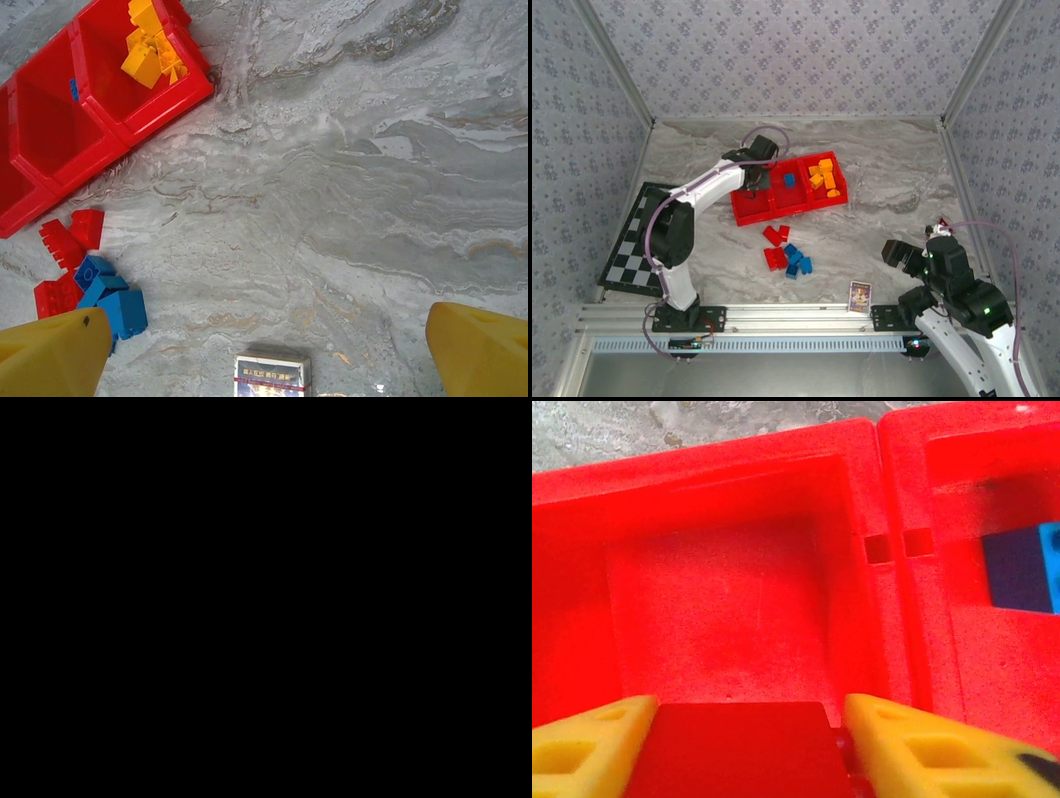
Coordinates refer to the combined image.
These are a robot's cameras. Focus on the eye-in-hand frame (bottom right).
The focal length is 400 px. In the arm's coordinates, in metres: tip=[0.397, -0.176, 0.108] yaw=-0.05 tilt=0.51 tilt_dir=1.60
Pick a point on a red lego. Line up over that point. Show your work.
Red lego: at (739, 755)
Spot straight below the gripper: (749, 717)
Error right in the image: about -0.001 m
Error up in the image: about -0.001 m
Image right, in the arm's axes = (cos(yaw), sin(yaw)) = (cos(-0.05), sin(-0.05)) = (0.999, -0.050)
Image up, in the arm's axes = (-sin(yaw), cos(yaw)) = (0.050, 0.999)
Move = error right * image right + error up * image up = -0.001 * (0.999, -0.050) + (-0.001) * (0.050, 0.999) = (-0.001, -0.001) m
Goal = tip + move = (0.397, -0.176) + (-0.001, -0.001) = (0.396, -0.177) m
Length of the move = sqrt((-0.001)^2 + (-0.001)^2) = 0.001 m
Lined up already (within 0.02 m)? 0.001 < 0.02, so yes
